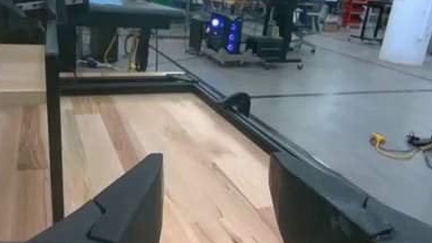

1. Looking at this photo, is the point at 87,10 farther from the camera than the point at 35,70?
Yes
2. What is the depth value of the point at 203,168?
~48.4 cm
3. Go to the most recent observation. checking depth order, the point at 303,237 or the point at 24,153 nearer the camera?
The point at 303,237
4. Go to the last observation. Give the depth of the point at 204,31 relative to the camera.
~444.0 cm
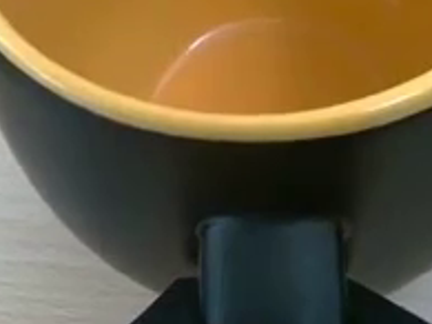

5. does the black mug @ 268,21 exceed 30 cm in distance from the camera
No
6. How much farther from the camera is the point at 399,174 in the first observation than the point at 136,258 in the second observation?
208.9 cm
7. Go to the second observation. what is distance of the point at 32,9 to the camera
~12.1 cm
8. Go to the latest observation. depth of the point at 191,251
~10.3 cm
